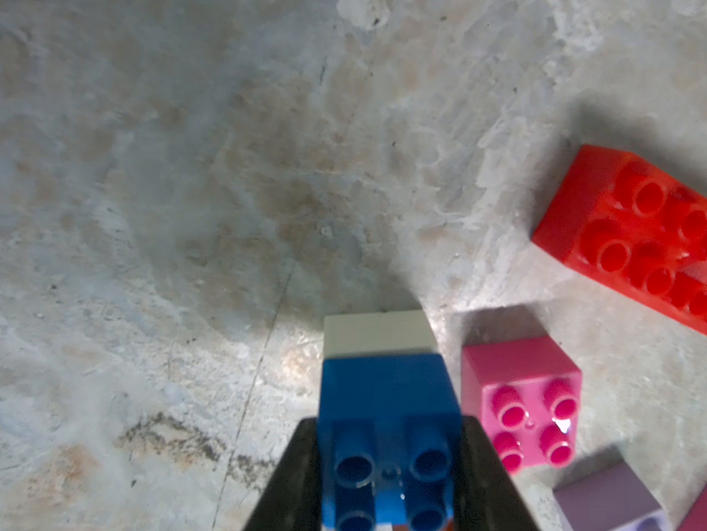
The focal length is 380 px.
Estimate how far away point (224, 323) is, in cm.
11.7
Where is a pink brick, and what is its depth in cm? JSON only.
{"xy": [521, 397], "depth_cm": 11.5}
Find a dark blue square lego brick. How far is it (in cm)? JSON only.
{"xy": [390, 436], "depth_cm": 8.4}
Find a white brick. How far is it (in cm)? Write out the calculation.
Pixel: (379, 336)
Opposite edges: (323, 337), (432, 330)
Apparent size = √((432 − 323)² + (337 − 330)²) = 109 px
Physical size ≈ 3.2 cm
Depth = focal length × physical size ÷ apparent size = 380 × 3.2 ÷ 109 = 11.2 cm
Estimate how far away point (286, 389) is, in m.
0.13
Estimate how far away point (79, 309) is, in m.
0.11
